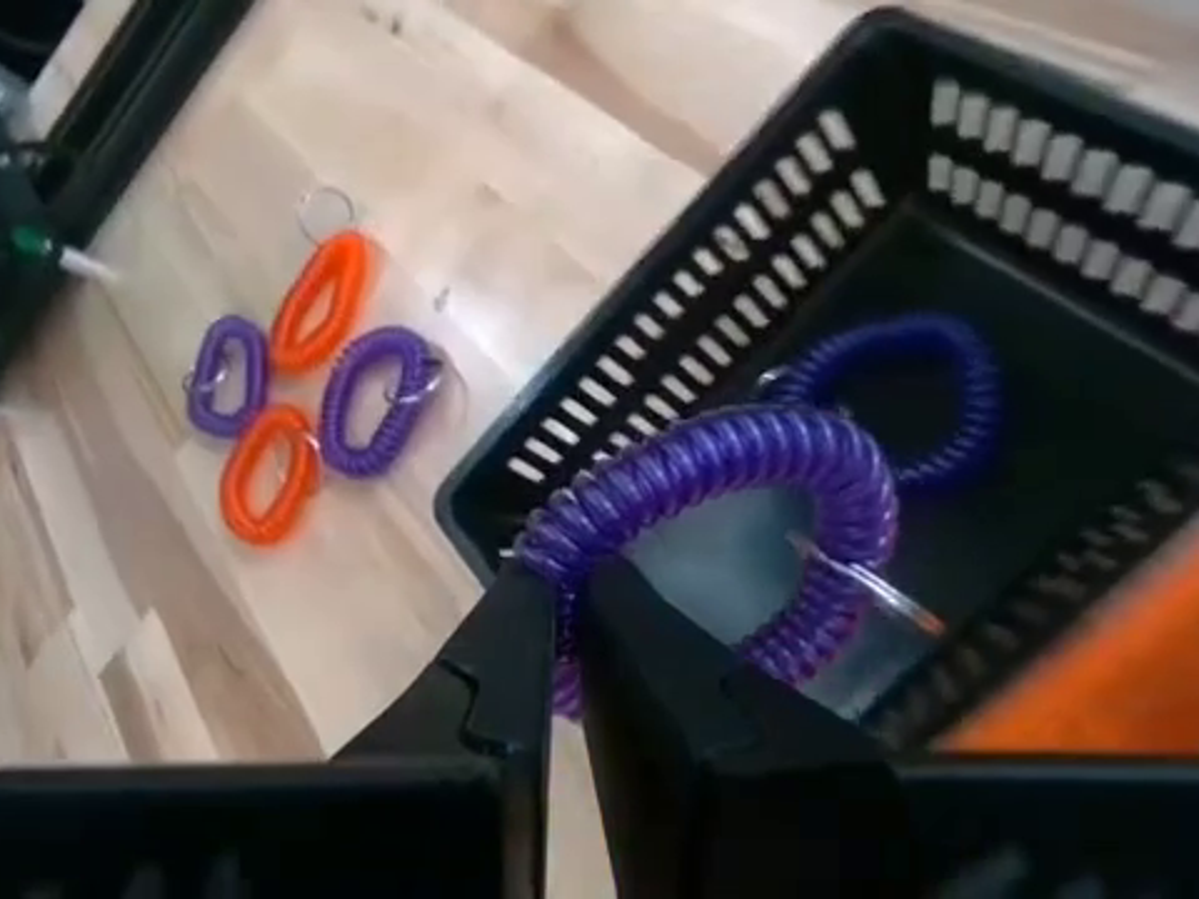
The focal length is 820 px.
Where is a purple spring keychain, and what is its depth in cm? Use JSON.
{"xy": [388, 345], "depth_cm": 29.6}
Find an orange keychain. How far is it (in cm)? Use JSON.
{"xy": [266, 525], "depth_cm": 31.1}
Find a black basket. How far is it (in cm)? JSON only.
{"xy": [955, 186], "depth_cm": 19.1}
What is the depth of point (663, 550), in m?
0.223
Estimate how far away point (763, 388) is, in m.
0.218
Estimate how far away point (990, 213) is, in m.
0.187
